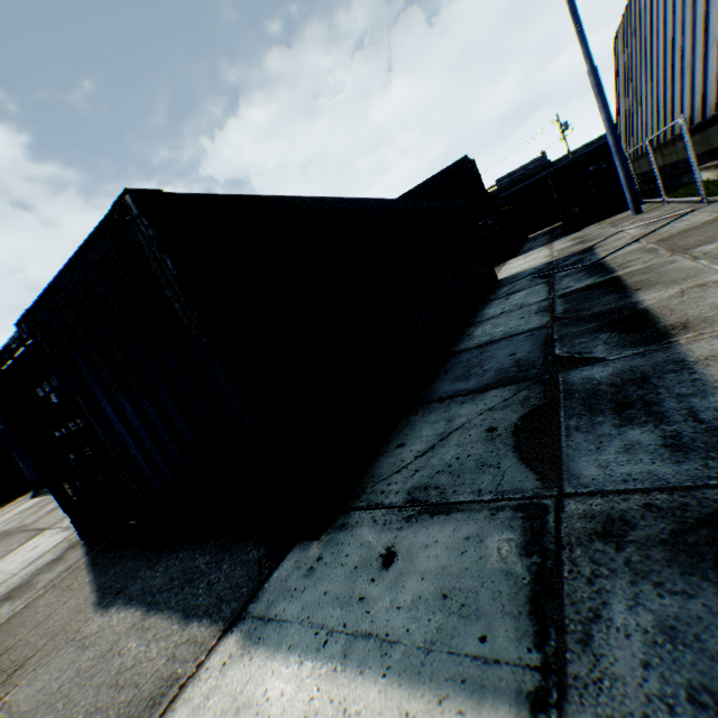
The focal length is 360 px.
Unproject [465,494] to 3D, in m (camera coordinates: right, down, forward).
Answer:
(0.79, 1.01, 2.69)

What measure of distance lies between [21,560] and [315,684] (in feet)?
25.0

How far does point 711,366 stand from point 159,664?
181 inches

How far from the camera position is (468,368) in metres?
5.34

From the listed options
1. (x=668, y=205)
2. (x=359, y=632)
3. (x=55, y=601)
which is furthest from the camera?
(x=668, y=205)

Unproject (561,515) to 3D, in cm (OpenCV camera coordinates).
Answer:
(120, 92, 212)

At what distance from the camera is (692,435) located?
2.24m

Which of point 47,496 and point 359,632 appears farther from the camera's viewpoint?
point 47,496

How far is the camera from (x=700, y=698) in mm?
1189

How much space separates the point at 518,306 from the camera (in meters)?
7.61

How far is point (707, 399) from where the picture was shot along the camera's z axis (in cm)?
248

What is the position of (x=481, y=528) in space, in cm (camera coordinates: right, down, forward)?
(79, 109, 230)

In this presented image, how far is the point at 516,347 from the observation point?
5266mm

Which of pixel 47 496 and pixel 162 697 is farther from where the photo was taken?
pixel 47 496

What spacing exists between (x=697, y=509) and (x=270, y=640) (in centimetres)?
248

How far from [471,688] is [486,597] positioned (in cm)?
42

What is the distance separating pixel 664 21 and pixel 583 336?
23339mm

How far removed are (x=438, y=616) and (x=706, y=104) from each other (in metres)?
20.3

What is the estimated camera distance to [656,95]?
62.7 ft

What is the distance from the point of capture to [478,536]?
7.39 feet

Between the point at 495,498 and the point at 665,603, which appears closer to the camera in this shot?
the point at 665,603

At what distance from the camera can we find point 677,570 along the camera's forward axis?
158 centimetres

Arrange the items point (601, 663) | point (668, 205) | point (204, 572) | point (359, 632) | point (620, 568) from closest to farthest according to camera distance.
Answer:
point (601, 663)
point (620, 568)
point (359, 632)
point (204, 572)
point (668, 205)
